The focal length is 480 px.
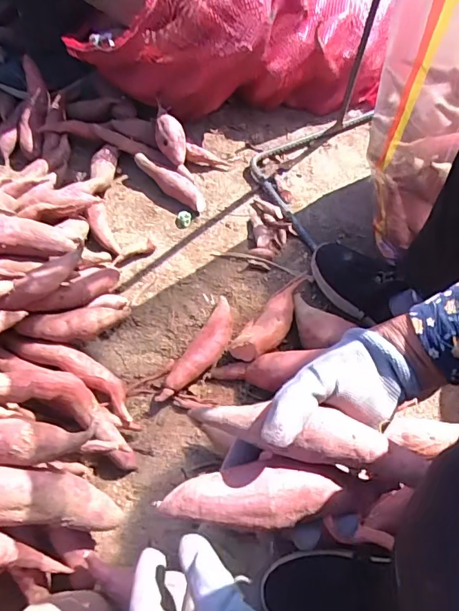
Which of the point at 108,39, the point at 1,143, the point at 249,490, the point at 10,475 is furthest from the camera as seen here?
the point at 1,143

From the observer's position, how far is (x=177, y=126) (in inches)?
32.26

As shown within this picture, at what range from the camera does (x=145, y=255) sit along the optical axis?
29.79 inches

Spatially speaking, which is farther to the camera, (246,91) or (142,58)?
(246,91)

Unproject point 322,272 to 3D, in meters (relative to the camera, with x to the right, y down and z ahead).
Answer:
(0.134, -0.047, 0.692)

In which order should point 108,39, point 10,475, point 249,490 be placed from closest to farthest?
point 249,490 < point 10,475 < point 108,39

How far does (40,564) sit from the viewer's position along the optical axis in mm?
460

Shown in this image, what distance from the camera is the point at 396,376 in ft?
1.074

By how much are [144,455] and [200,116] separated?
0.676 meters

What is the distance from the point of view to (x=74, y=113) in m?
0.918

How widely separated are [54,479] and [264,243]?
0.472 metres

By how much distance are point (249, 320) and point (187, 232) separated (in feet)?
0.656

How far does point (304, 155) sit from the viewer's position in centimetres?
90.8

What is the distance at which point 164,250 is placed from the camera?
772 mm

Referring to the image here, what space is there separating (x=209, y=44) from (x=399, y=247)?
18.88 inches

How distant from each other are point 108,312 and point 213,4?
0.555 metres

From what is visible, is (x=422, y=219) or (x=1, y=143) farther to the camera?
(x=1, y=143)

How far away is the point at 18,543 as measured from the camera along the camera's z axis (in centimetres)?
45.2

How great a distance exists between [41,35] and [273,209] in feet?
1.956

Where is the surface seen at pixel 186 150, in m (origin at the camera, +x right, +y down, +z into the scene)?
(-0.078, -0.280, 0.859)

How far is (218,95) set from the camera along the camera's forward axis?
2.955 ft

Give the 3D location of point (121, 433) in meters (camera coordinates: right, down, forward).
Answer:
(-0.133, 0.157, 0.587)

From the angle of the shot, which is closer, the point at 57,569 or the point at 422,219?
the point at 57,569
